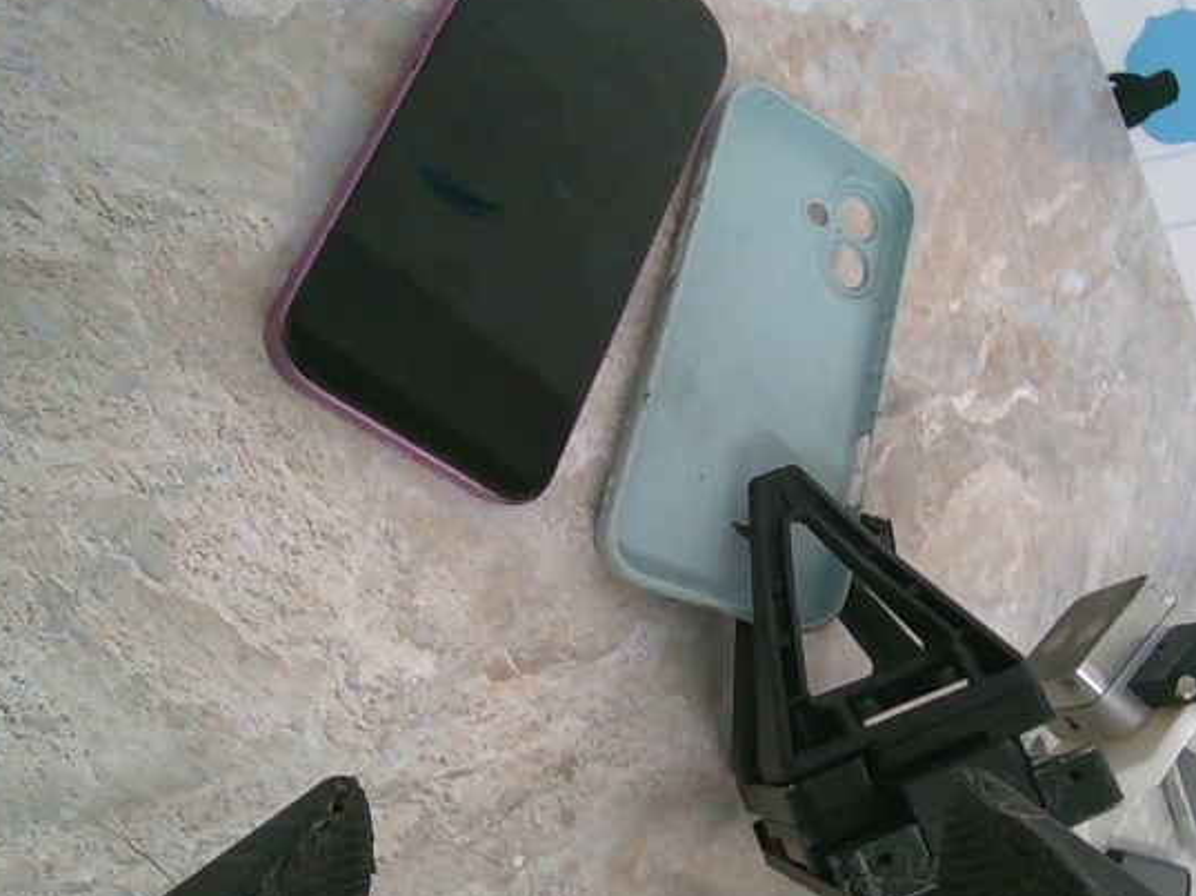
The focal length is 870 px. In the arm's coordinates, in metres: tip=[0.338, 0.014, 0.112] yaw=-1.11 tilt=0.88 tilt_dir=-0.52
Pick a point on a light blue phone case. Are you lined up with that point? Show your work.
Light blue phone case: pixel (768, 350)
Going straight down, the gripper lands at: (271, 680)
Gap right in the picture ≈ 0.147 m
Gap up in the picture ≈ 0.079 m
Picture right, in the arm's axes = (cos(yaw), sin(yaw)) = (cos(-1.11), sin(-1.11)) = (0.445, -0.896)
Picture up, in the arm's axes = (-sin(yaw), cos(yaw)) = (0.896, 0.445)
Move = gap right × picture right + gap up × picture up = 0.147 × (0.445, -0.896) + 0.079 × (0.896, 0.445) = (0.136, -0.097) m
Goal = tip + move = (0.338, 0.014) + (0.136, -0.097) = (0.474, -0.083) m
Length of the move = √(0.136² + (-0.097)²) = 0.167 m
Lined up (within 0.02 m)? 0.167 ≥ 0.02, so no
